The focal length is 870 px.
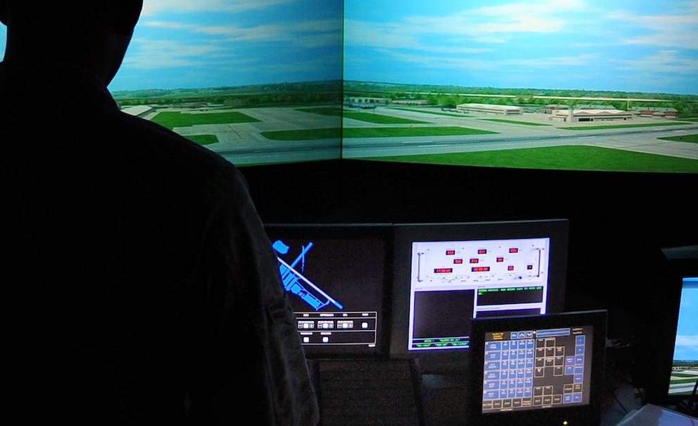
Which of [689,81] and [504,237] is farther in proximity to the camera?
[689,81]

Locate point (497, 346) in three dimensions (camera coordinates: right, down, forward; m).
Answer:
(0.35, 0.32, 2.12)

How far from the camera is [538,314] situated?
2.19m

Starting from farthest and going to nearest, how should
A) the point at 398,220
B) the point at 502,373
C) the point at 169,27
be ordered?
the point at 398,220
the point at 169,27
the point at 502,373

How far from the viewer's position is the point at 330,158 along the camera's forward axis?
5.09 meters

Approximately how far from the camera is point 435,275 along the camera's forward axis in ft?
7.55

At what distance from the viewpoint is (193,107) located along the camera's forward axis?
4700 mm

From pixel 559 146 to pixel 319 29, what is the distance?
61.1 inches

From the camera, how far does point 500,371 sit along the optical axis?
2140 millimetres

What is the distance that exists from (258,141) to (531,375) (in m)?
2.98

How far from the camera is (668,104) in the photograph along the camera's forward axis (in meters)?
5.00

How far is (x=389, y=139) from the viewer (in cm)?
511

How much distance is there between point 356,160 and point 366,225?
2942mm

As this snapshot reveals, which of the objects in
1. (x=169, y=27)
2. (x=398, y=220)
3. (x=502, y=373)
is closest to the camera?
(x=502, y=373)

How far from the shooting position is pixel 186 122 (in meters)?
4.70

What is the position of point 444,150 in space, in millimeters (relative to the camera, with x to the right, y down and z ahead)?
(564, -369, 5180)

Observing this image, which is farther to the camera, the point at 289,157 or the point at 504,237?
the point at 289,157

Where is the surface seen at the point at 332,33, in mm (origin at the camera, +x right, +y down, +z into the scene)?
(-95, -1024, 4936)

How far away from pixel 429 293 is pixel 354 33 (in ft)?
9.57

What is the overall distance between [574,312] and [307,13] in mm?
3088

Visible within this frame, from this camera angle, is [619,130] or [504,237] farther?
[619,130]

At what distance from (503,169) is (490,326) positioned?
10.5ft

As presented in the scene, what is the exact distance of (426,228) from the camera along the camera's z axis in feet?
7.42
